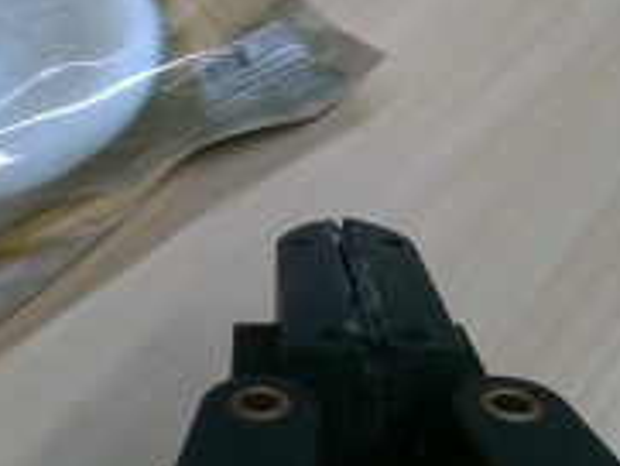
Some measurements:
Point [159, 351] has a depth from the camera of 17.6 centimetres.
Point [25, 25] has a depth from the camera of 18.2 centimetres.
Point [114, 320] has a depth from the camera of 17.8 centimetres.
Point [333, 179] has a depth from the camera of 20.2 centimetres.
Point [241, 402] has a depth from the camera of 7.2 centimetres.
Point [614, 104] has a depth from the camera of 22.0 centimetres.
